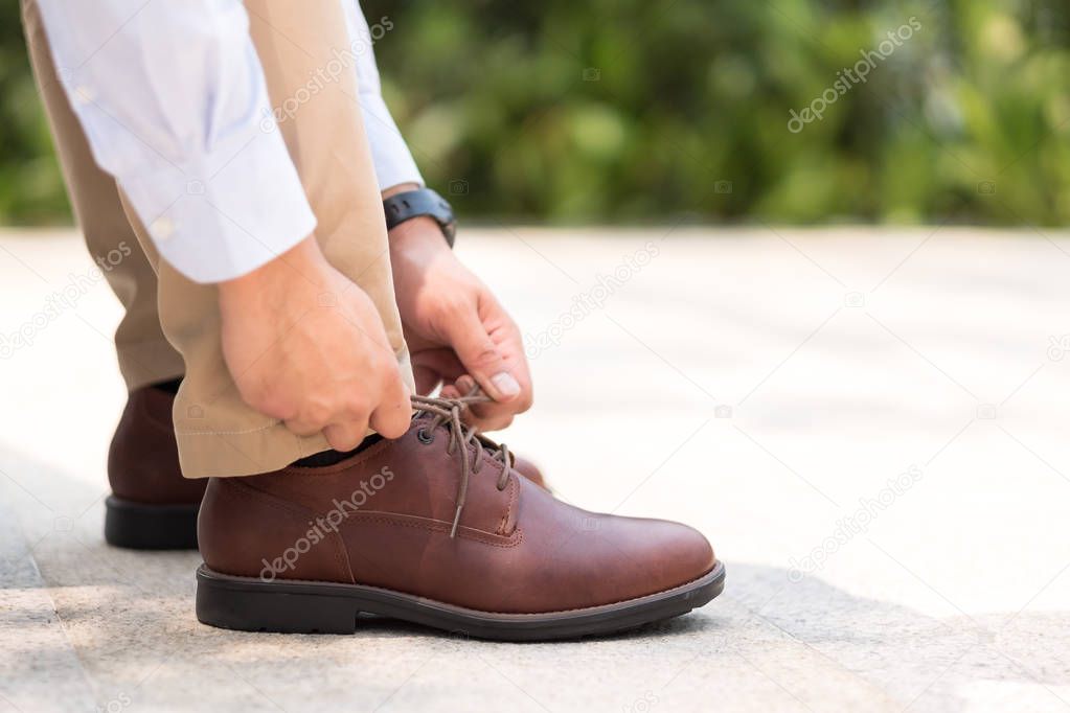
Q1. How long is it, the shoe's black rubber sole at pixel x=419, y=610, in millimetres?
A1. 299 mm

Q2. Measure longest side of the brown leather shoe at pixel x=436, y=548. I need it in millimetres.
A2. 299 mm

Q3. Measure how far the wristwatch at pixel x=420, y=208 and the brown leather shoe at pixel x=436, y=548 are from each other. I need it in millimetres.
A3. 250 mm

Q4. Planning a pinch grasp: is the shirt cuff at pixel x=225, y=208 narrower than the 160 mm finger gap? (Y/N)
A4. Y

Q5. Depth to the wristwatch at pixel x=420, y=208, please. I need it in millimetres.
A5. 1252 mm

